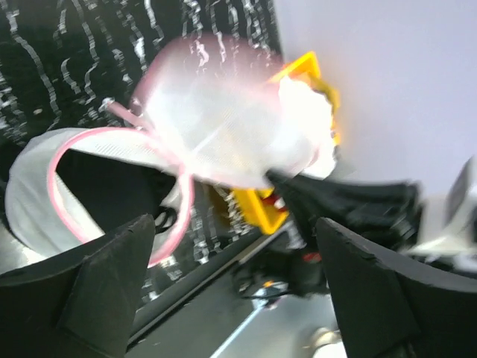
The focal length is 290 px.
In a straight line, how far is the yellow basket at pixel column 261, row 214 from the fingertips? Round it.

38 centimetres

